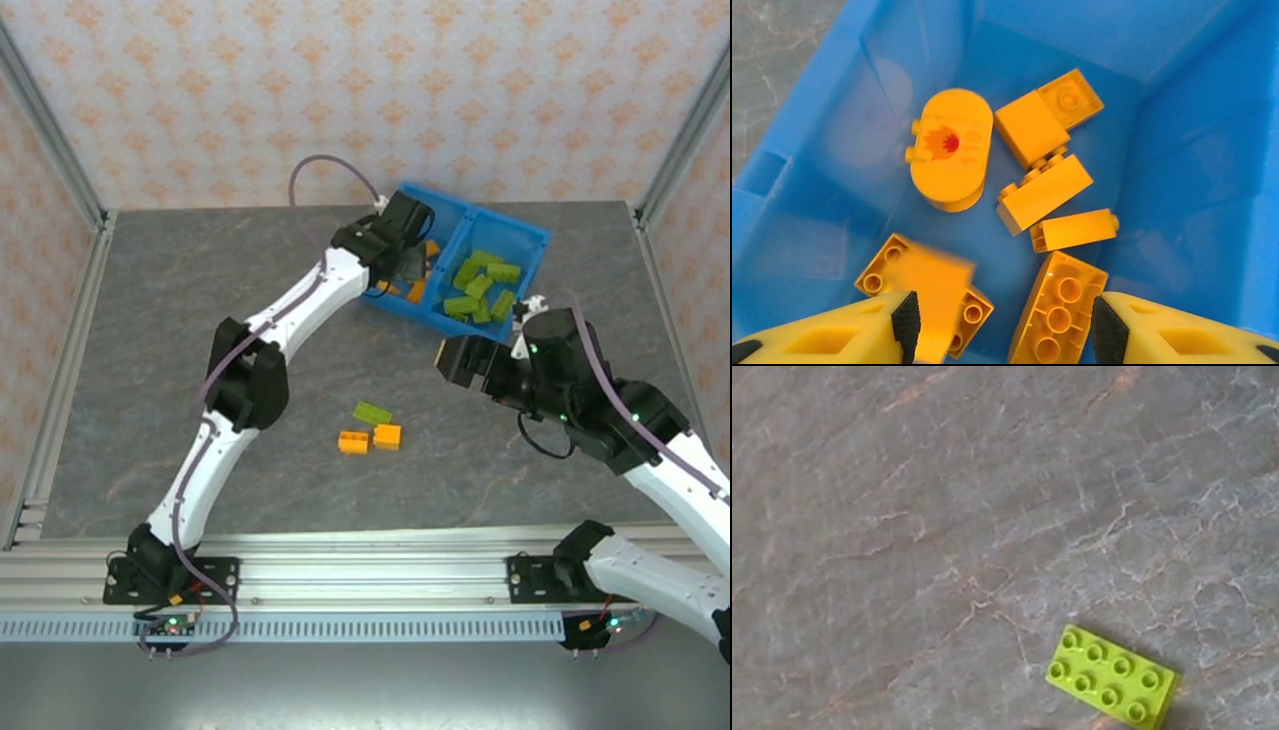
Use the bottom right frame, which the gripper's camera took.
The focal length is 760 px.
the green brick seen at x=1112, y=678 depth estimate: 36.5cm.
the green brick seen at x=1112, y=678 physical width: 3.2cm.
